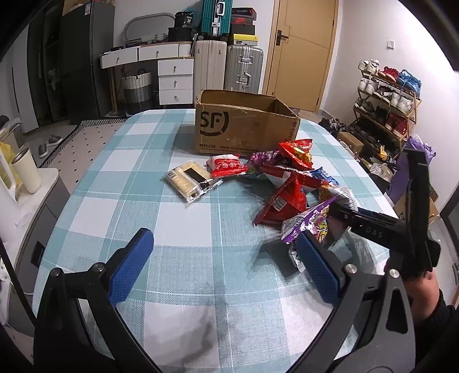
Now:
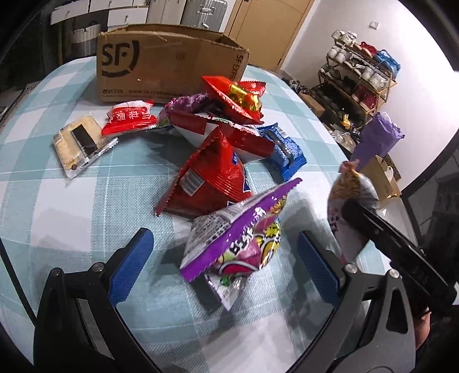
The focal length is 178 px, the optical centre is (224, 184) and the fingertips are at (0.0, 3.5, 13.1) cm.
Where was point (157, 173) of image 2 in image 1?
[251, 202]
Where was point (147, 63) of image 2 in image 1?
[233, 128]
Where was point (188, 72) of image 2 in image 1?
[261, 135]
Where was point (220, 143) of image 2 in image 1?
[295, 182]
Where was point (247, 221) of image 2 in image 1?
[309, 216]
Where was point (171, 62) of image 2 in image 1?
[250, 128]
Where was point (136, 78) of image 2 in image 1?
[226, 138]
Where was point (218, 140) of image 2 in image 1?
[294, 181]
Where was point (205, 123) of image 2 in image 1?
[283, 171]
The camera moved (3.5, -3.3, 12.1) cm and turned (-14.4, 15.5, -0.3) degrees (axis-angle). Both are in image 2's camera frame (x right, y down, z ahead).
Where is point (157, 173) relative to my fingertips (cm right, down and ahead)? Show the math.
Same point in image 1: (251, 202)
Lens distortion: too large to triangulate
Depth ≈ 18.1 cm
Right of the camera ≈ -7.2 cm
Down from the camera ≈ -1.1 cm
Offset = (right, down, depth) − fingertips = (-7.2, -1.1, 18.1) − (0.0, 3.5, 13.1) = (-7.2, -4.6, 5.0) cm
Would the fingertips close on that exact spot? no
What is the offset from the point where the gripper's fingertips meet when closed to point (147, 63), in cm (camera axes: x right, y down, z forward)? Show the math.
Same point in image 1: (233, 128)
Lens distortion: too large to triangulate
Depth ≈ 18.7 cm
Right of the camera ≈ -10.7 cm
Down from the camera ≈ -16.8 cm
Offset = (right, down, depth) − fingertips = (-10.7, -16.8, 18.7) − (0.0, 3.5, 13.1) = (-10.7, -20.3, 5.6) cm
Would the fingertips close on that exact spot? no
